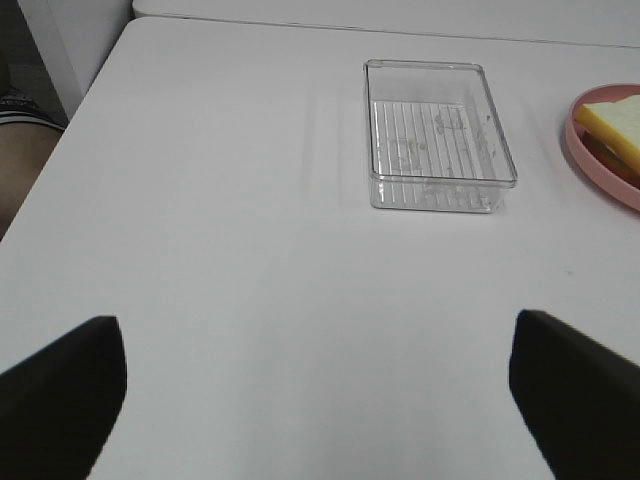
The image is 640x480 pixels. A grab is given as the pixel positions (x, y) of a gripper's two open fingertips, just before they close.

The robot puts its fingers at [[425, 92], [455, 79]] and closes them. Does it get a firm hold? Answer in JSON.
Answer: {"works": false, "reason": "slips"}

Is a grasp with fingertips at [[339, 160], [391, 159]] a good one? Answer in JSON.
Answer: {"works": true}

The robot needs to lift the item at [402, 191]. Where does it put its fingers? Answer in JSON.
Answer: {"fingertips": [[352, 134], [378, 132]]}

